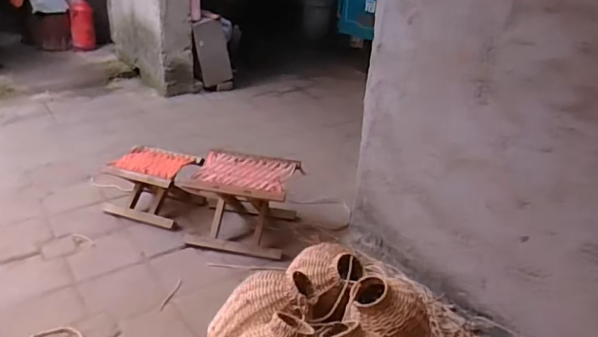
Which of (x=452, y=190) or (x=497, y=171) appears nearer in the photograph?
(x=497, y=171)

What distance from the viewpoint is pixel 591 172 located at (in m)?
0.99

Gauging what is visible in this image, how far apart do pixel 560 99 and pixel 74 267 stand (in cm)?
136.6

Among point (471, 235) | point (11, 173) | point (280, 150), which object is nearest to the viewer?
point (471, 235)

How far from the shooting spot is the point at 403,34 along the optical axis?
4.247 feet

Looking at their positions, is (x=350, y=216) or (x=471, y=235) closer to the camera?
(x=471, y=235)

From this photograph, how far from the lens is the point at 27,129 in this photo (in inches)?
94.28

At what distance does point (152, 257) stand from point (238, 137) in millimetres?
1331

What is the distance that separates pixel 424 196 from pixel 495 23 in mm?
515

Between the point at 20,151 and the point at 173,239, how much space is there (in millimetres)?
1071

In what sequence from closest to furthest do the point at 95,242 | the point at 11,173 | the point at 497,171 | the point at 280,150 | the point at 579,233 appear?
the point at 579,233 → the point at 497,171 → the point at 95,242 → the point at 11,173 → the point at 280,150

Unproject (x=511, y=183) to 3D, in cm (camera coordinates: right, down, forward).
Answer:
(50.1, 3.5, 114.4)

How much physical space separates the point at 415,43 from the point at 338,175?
1.13 m

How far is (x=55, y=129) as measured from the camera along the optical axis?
242.4 centimetres

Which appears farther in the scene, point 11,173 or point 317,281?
point 11,173

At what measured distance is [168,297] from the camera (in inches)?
53.07

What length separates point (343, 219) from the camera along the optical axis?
69.88 inches

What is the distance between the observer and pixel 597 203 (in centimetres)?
99.7

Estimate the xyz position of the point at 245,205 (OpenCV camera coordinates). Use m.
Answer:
(-0.197, 0.137, 1.779)

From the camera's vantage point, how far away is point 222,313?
1.09m

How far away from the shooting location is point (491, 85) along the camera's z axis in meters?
1.12

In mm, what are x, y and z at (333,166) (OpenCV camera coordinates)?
(177, -8, 2466)

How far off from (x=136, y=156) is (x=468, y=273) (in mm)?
1162
